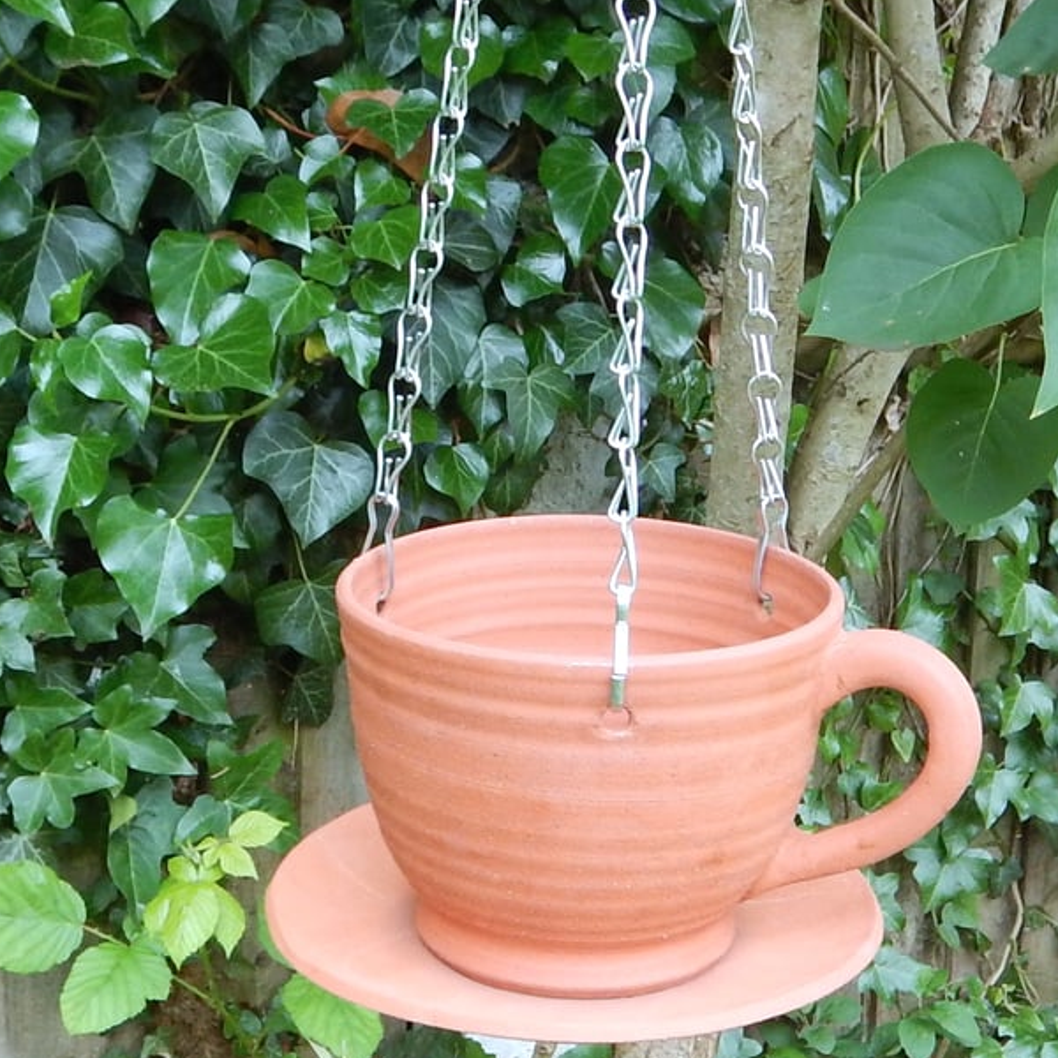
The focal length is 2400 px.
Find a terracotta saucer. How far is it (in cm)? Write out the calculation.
Pixel: (404, 979)
Opposite edges: (272, 931), (854, 974)
Size in the image = sqrt((854 - 272)^2 + (974 - 931)^2) = 584 px
True size: about 19.1 cm
Distance from the camera = focal length * true size / size in the image = 2400 * 19.1 / 584 = 78.5 cm
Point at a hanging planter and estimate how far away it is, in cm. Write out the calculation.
Pixel: (598, 776)
Opposite edges: (355, 734), (979, 750)
Size in the image = sqrt((979 - 355)^2 + (750 - 734)^2) = 624 px
True size: about 19.5 cm
Distance from the camera = focal length * true size / size in the image = 2400 * 19.5 / 624 = 75.0 cm
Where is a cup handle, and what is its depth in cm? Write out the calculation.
Pixel: (928, 783)
Opposite edges: (829, 875), (935, 649)
Size in the image = sqrt((935 - 829)^2 + (875 - 649)^2) = 250 px
True size: about 8.1 cm
Distance from the camera = focal length * true size / size in the image = 2400 * 8.1 / 250 = 77.8 cm
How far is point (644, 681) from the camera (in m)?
0.71
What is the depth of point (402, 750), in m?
0.75
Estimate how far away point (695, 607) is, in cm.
86.2
